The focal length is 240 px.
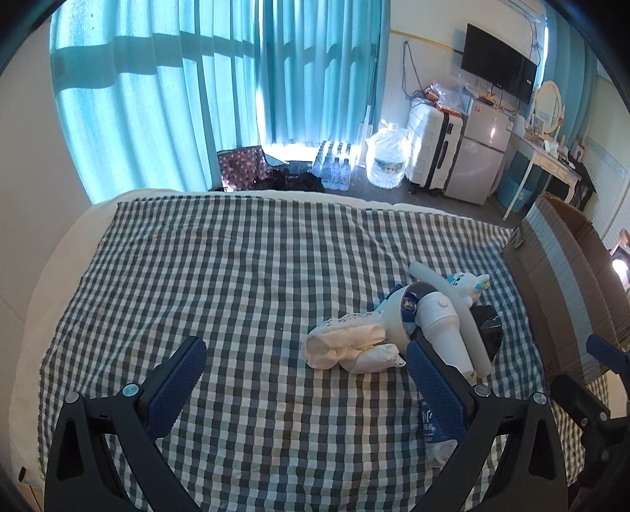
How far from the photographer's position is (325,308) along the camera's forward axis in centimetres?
27.8

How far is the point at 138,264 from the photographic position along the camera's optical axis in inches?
12.45

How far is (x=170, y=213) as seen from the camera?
0.365m

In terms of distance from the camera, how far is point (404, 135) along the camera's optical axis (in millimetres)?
1380

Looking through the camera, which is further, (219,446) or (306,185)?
(306,185)

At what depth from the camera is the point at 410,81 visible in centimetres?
124.7

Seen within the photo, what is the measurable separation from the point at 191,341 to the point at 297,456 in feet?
0.598

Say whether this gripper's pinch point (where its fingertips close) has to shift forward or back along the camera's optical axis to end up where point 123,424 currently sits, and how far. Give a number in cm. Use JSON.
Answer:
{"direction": "back", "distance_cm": 8.6}

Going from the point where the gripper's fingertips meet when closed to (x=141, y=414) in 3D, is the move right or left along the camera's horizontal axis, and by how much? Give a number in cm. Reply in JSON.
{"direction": "left", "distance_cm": 5.3}

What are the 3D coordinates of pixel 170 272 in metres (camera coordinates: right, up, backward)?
(-0.195, -0.003, -0.313)

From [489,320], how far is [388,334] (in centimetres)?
13.3

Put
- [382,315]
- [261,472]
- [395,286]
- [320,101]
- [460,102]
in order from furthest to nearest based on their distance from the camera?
1. [320,101]
2. [460,102]
3. [395,286]
4. [382,315]
5. [261,472]

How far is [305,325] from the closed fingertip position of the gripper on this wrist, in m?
0.146

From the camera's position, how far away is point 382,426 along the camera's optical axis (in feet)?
0.668

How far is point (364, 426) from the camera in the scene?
0.203 m

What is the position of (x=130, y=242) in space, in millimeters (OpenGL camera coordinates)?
(-303, 49, -339)

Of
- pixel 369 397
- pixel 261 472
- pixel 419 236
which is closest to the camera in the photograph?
pixel 261 472

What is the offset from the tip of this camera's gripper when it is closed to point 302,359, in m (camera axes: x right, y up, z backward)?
(-0.003, -0.061, -0.120)

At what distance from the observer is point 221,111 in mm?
1186

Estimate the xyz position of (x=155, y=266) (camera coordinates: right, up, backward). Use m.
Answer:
(-0.227, 0.007, -0.318)

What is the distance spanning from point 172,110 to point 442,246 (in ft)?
3.223

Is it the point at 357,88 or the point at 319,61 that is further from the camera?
the point at 357,88

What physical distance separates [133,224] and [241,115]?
1.428 meters

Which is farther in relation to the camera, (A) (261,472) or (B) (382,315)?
(B) (382,315)

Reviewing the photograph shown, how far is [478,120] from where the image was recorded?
103.9 cm

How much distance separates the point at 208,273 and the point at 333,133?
1857 mm

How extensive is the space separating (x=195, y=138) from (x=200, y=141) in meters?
0.106
